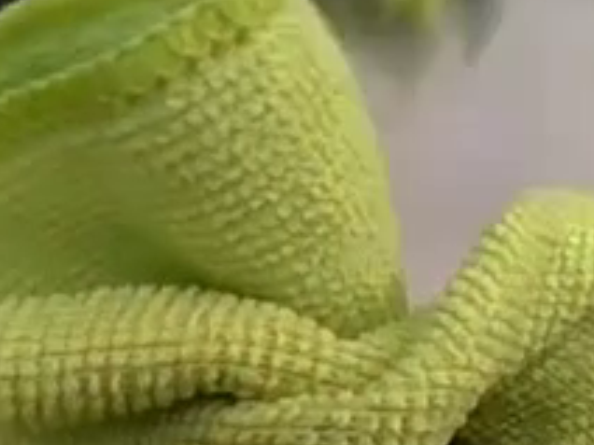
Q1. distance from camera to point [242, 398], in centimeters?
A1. 8.5 centimeters

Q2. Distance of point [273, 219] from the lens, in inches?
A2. 3.5 inches

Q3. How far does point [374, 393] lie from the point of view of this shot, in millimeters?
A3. 81 millimeters

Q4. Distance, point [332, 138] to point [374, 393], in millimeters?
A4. 25 millimeters

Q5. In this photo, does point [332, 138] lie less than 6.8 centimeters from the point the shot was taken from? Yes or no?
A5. no

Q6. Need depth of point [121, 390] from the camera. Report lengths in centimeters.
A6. 8.3 centimeters

